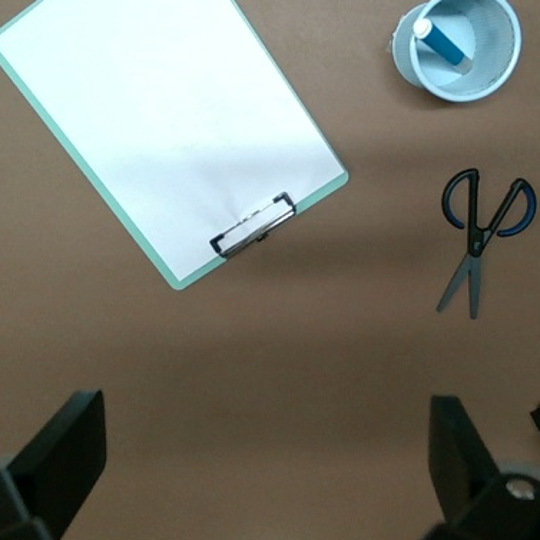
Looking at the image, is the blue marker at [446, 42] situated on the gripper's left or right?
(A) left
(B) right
B
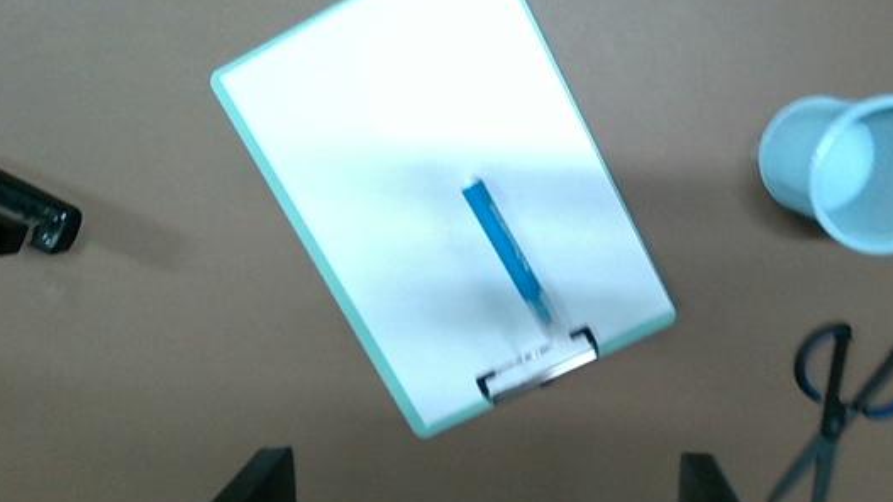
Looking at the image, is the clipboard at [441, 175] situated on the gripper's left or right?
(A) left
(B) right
A
